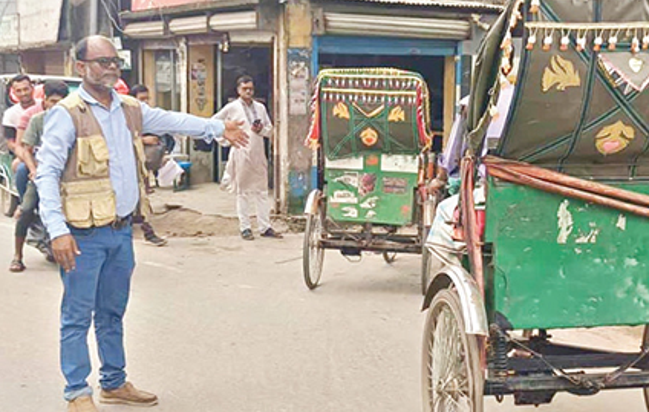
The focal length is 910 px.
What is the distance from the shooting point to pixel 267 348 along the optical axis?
237 inches

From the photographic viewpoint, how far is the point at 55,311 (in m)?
6.95

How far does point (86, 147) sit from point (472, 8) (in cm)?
922

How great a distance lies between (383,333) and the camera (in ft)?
21.3

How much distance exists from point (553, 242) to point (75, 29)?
1544 cm

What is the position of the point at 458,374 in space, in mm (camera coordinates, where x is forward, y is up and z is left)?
(3826, -707, -562)

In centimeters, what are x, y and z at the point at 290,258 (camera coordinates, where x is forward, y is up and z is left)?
(947, -54, 36)

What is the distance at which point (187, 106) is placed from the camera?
14739 mm

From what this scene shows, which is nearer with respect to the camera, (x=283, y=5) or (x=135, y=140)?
(x=135, y=140)

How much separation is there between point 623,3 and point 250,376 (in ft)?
10.0

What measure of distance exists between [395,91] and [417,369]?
293 centimetres

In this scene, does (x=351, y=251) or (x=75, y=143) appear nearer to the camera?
(x=75, y=143)

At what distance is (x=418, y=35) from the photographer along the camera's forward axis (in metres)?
12.4

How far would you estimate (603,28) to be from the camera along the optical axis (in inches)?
138

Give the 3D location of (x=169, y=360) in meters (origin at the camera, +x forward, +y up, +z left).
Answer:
(5.73, -0.98, 0.98)

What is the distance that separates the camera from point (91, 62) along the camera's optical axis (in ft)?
15.0

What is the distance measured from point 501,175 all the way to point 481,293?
486 millimetres

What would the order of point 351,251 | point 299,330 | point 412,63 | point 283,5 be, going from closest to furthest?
1. point 299,330
2. point 351,251
3. point 283,5
4. point 412,63

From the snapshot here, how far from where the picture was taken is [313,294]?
7758 millimetres

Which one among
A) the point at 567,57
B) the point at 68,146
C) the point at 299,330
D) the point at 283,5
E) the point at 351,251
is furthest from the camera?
the point at 283,5

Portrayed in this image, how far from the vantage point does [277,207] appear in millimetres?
11960

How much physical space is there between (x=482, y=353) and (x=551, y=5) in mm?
1392

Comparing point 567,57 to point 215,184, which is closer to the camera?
point 567,57
